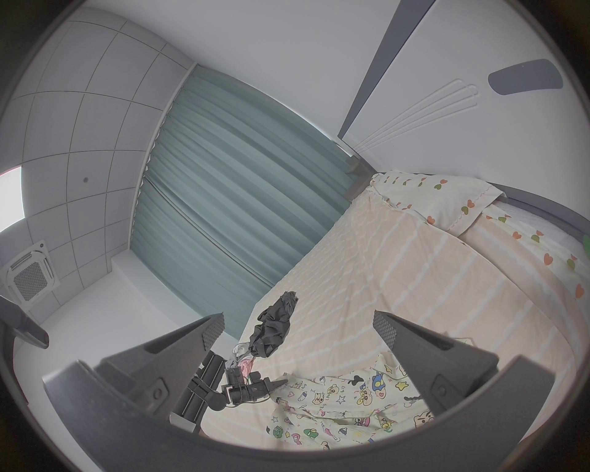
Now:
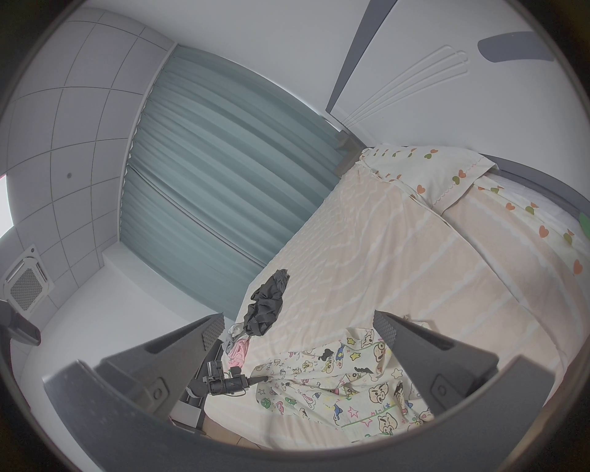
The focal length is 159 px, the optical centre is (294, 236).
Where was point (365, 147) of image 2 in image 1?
[376, 172]
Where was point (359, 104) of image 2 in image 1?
[371, 133]
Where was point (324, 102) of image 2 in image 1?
[336, 128]
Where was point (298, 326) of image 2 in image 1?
[306, 351]
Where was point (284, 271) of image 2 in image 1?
[292, 293]
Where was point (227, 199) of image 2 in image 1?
[239, 219]
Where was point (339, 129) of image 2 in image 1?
[350, 154]
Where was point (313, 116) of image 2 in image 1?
[325, 141]
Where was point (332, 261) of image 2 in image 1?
[342, 286]
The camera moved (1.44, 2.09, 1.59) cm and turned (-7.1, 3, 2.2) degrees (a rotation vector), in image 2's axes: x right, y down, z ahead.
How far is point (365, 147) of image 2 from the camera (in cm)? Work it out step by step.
In image 1: (376, 172)
Lens distortion: too large to triangulate
Depth ≈ 107.9 cm
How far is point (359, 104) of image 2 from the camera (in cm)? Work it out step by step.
In image 1: (371, 133)
Lens distortion: too large to triangulate
Depth ≈ 57.9 cm
